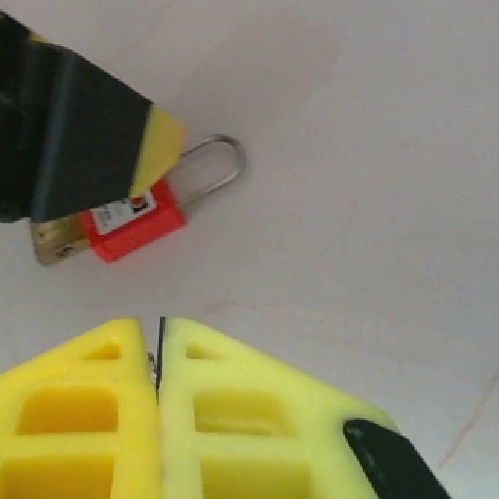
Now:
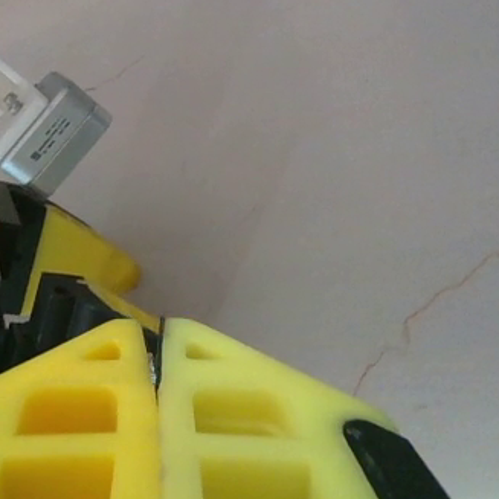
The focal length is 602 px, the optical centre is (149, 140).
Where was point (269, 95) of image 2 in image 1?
[443, 21]
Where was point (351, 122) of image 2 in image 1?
out of view
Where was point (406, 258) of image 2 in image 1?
out of view
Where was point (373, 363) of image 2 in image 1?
out of view
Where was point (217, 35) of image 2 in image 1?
out of view
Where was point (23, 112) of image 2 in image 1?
moved
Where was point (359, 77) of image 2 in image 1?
out of view
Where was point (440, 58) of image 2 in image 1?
out of view
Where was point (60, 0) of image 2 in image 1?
out of view
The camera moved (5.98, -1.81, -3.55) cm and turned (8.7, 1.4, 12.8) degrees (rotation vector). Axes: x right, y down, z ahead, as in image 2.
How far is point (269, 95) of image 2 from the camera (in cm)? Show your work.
In image 1: (443, 21)
Lens distortion: small
Corrected for the turn = (443, 21) rotated by (-8.7, -1.4, -12.8) degrees = (396, 56)
Shift in x = 396 - 269 = 127 px
Pixels from centre = 396 - 149 = 247 px
Depth = (focal length * move right - pixels from centre * move ahead) / shift = (602 * 5.98 - 247 * (-3.55)) / 127 = (3599.96 - (-876.85)) / 127 = 4476.81 / 127 = 35.3 cm
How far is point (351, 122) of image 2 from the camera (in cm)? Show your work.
In image 1: out of view, so can't triangulate
Depth by eye: about 31.4 cm
